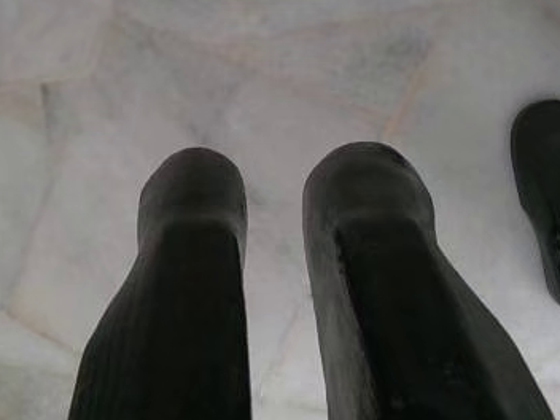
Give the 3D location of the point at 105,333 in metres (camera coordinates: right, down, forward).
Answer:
(-0.019, 0.013, 0.072)

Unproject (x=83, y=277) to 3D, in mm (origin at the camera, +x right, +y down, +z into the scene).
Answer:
(-215, 73, 710)

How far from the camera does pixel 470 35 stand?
1.933 feet

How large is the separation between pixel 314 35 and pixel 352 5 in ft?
0.146

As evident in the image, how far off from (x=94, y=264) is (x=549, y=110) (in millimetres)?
473

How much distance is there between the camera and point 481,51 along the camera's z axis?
0.590 metres

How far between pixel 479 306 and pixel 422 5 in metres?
0.564

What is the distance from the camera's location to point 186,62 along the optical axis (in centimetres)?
64.6

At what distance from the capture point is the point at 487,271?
618 mm

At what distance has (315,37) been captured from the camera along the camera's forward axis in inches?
24.23

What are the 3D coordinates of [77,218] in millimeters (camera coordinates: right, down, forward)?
(-220, 9, 700)

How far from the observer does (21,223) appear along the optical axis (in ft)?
2.351

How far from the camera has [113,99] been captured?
66.9 cm

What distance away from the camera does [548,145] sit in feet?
1.849

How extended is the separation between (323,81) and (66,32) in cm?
28.1

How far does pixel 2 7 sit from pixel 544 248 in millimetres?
595

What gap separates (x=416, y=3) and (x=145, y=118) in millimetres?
288

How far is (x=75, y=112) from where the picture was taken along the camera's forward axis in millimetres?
681
